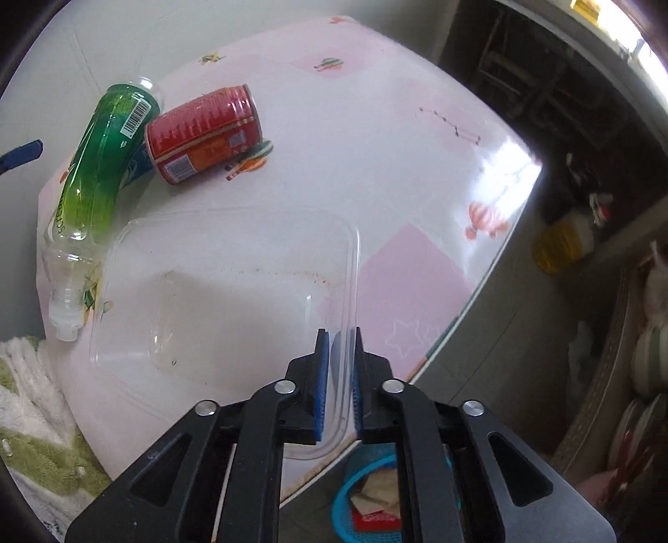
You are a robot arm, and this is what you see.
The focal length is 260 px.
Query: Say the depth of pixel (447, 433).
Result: about 0.062 m
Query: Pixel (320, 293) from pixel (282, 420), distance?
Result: about 0.088 m
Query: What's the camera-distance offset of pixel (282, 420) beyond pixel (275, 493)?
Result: about 0.025 m
